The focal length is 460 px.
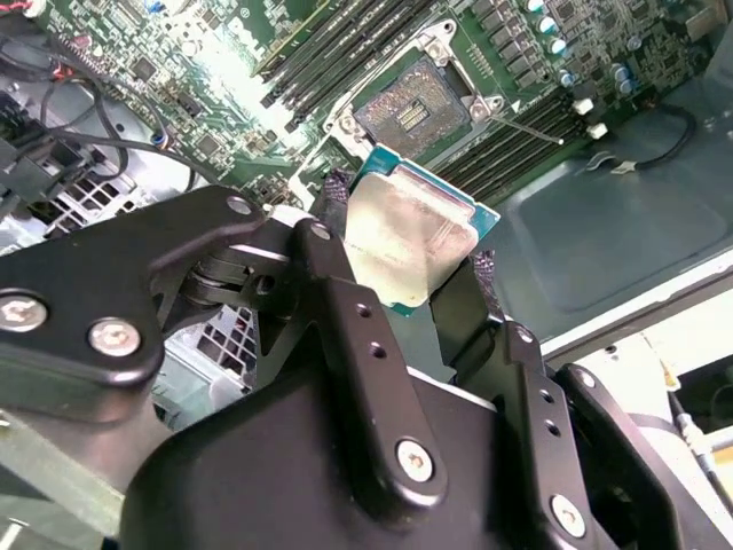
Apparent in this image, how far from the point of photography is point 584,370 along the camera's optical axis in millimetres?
116

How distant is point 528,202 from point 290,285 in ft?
0.829

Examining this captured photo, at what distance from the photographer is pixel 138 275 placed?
7.2cm

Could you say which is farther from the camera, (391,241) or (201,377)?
(201,377)

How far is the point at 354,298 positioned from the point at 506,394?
3.9cm

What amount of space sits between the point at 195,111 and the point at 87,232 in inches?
10.02

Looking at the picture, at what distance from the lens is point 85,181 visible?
321 mm

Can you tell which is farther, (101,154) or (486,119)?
(101,154)

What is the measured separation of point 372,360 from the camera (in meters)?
0.076

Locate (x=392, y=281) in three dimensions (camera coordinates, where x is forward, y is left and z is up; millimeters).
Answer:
(154, -9, -3)

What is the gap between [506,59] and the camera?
0.273m

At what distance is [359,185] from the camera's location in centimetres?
13.4

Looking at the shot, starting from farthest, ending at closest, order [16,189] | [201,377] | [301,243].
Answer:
1. [201,377]
2. [16,189]
3. [301,243]

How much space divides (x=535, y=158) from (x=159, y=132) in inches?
9.96

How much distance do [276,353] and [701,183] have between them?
9.21 inches

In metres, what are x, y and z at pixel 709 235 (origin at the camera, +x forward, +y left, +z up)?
(0.203, -0.156, 0.017)

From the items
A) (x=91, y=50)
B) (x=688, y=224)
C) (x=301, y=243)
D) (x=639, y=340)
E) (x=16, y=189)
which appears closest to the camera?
(x=301, y=243)

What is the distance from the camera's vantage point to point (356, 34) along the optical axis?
26.8 cm

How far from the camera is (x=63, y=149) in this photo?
0.867 ft

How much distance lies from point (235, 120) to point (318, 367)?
0.265m

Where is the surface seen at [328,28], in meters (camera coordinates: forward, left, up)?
(0.264, 0.021, 0.143)

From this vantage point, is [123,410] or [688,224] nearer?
[123,410]

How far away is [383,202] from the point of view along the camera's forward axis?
13.6cm
